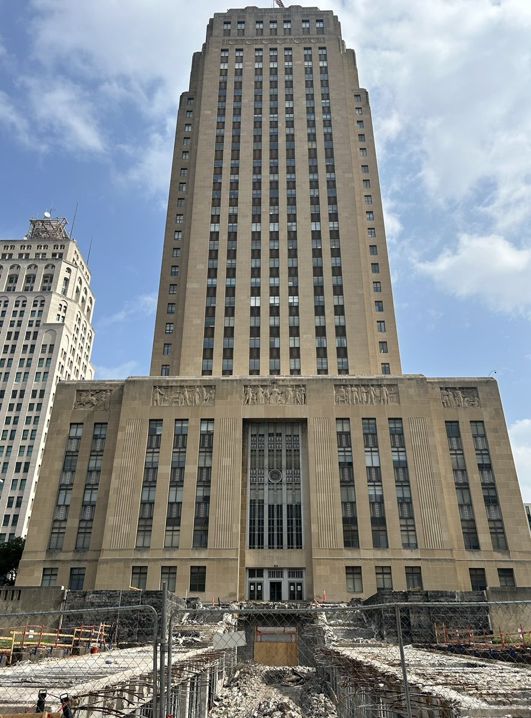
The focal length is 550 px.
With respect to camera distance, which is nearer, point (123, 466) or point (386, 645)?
point (386, 645)

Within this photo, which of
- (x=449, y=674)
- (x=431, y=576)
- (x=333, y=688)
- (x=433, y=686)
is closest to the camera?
(x=433, y=686)

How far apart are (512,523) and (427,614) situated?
27.2 meters

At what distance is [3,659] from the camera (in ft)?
77.3

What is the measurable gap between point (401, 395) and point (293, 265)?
26.6 meters

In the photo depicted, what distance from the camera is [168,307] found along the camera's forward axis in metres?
78.1

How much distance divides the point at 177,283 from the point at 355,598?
160 ft

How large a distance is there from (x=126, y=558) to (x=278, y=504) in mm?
15782

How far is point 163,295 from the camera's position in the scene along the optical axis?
7888cm

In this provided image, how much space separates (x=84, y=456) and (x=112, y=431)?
3.81m

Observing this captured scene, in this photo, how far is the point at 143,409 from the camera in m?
60.0

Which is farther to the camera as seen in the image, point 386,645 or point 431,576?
point 431,576

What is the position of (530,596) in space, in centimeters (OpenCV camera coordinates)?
(2056, 1844, 4291)

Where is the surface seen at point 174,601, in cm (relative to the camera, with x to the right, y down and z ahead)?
(-605, 1610, 3681)

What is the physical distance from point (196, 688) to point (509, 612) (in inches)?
1051

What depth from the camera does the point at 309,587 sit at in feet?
174

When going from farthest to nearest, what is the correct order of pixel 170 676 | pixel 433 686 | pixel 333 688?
pixel 333 688, pixel 433 686, pixel 170 676

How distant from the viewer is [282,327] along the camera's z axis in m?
73.0

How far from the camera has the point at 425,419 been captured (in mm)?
58438

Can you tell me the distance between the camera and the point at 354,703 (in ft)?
52.4

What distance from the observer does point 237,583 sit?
52094mm

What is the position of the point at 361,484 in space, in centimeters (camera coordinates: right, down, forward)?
(965, 1264, 5578)
